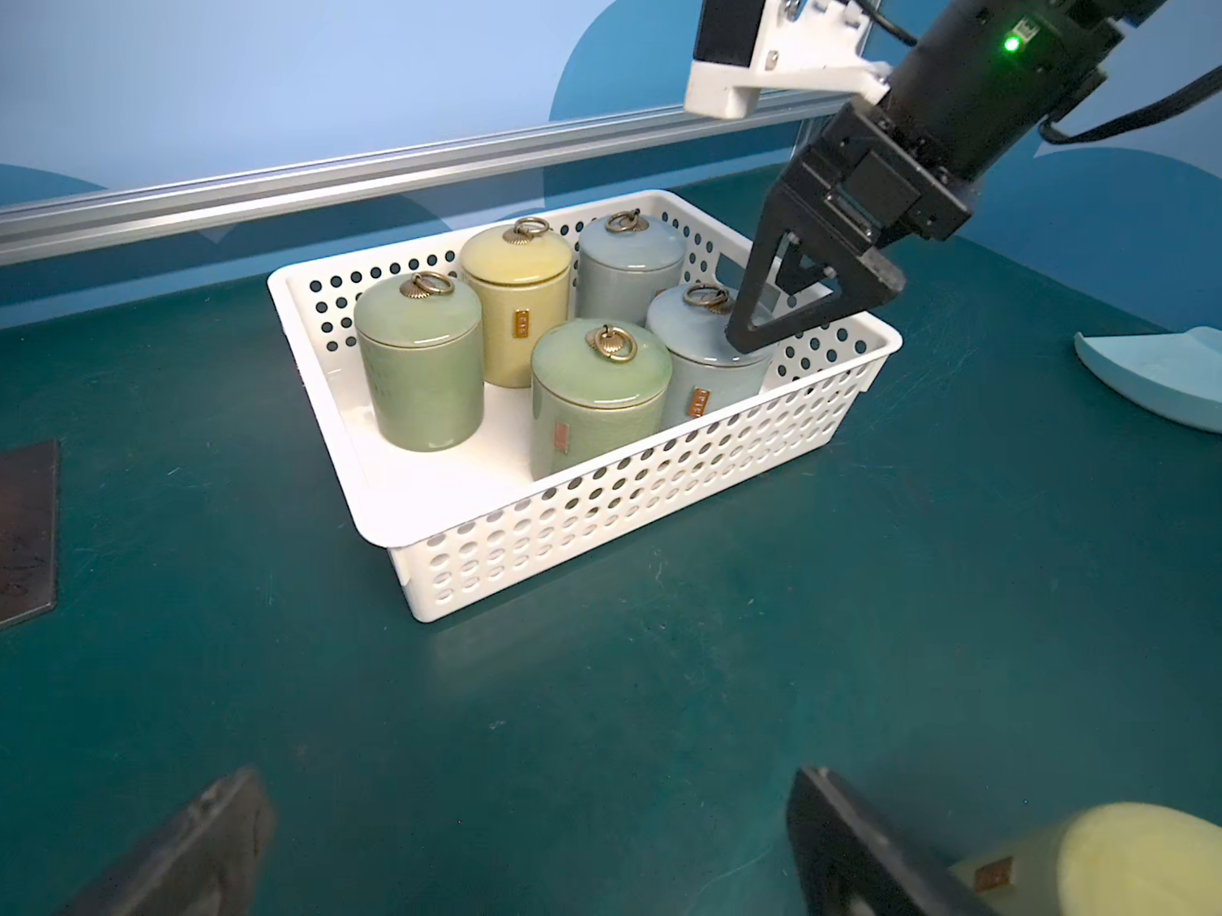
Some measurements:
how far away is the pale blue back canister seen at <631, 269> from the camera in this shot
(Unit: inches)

From the viewpoint of this photo, the pale blue back canister seen at <631, 269> is 14.8 in away.

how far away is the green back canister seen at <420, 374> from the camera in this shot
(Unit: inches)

From the viewpoint of this photo, the green back canister seen at <420, 374> is 12.9 in away.

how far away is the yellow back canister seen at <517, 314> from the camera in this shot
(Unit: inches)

From the viewpoint of this photo, the yellow back canister seen at <517, 314> is 14.8 in away.

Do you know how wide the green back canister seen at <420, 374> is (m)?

Width-wise, the green back canister seen at <420, 374> comes in at 0.073 m.

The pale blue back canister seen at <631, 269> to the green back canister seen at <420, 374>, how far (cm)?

In the real scene, the pale blue back canister seen at <631, 269> and the green back canister seen at <420, 374> are separated by 16.2 cm, point to point.

